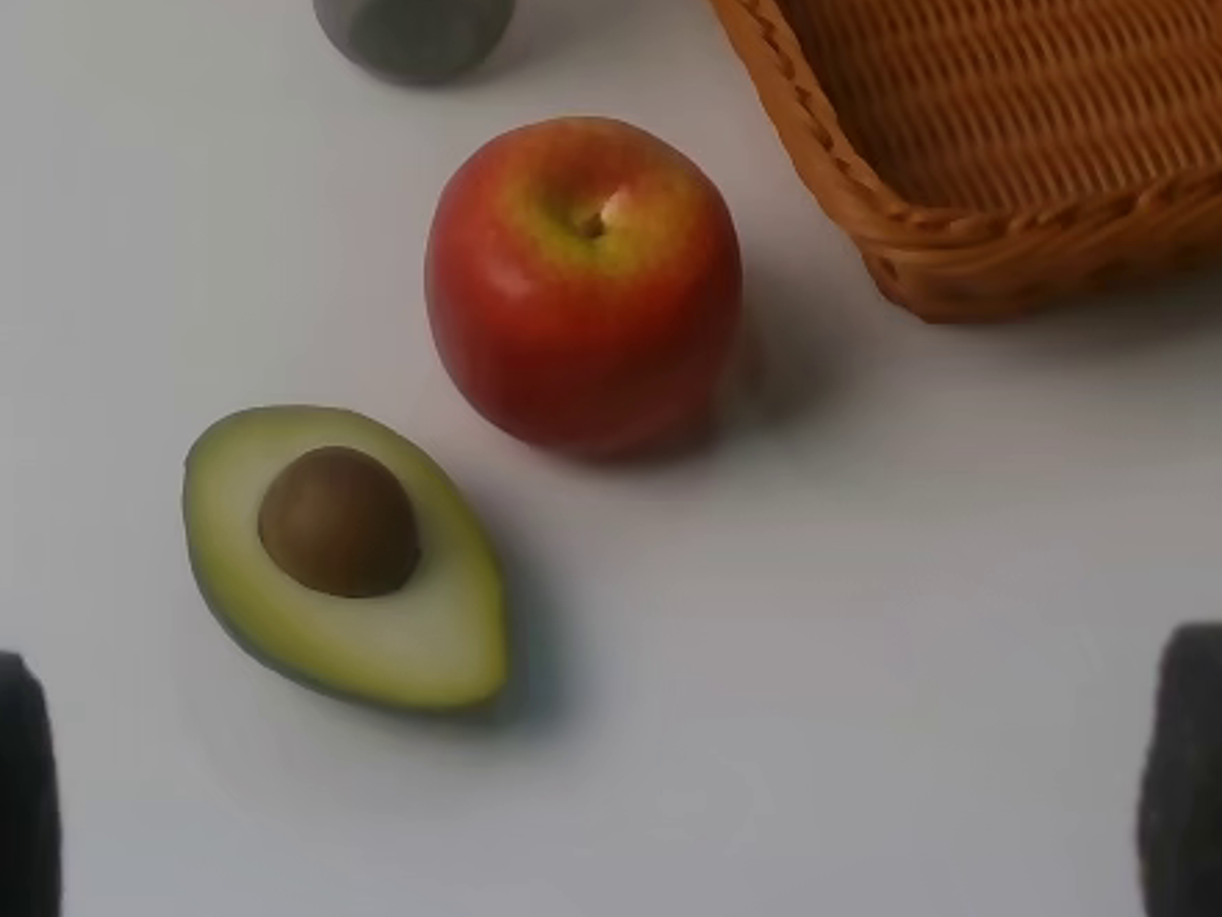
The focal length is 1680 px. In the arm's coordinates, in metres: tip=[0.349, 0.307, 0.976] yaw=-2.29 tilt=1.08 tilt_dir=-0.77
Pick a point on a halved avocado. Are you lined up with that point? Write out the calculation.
Halved avocado: pixel (397, 613)
Where the gripper would land if lowered straight down: below the image
Gap right in the image: about -0.016 m
Gap up in the image: about 0.118 m
Image right, in the arm's axes = (cos(yaw), sin(yaw)) = (cos(-2.29), sin(-2.29)) = (-0.659, -0.752)
Image up, in the arm's axes = (-sin(yaw), cos(yaw)) = (0.752, -0.659)
Move = gap right * image right + gap up * image up = -0.016 * (-0.659, -0.752) + 0.118 * (0.752, -0.659) = (0.099, -0.066) m
Target = tip + move = (0.349, 0.307) + (0.099, -0.066) = (0.448, 0.241) m
Length of the move = sqrt(0.099^2 + (-0.066)^2) = 0.119 m
Lined up (within 0.02 m)? 0.119 >= 0.02, so no
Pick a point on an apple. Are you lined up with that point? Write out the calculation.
Apple: pixel (580, 259)
Where the gripper would land if lowered straight down: below the image
Gap right in the image: about 0.022 m
Gap up in the image: about 0.189 m
Image right, in the arm's axes = (cos(yaw), sin(yaw)) = (cos(-2.29), sin(-2.29)) = (-0.659, -0.752)
Image up, in the arm's axes = (-sin(yaw), cos(yaw)) = (0.752, -0.659)
Move = gap right * image right + gap up * image up = 0.022 * (-0.659, -0.752) + 0.189 * (0.752, -0.659) = (0.128, -0.141) m
Target = tip + move = (0.349, 0.307) + (0.128, -0.141) = (0.477, 0.166) m
Length of the move = sqrt(0.128^2 + (-0.141)^2) = 0.190 m
Lined up (within 0.02 m)? 0.190 >= 0.02, so no
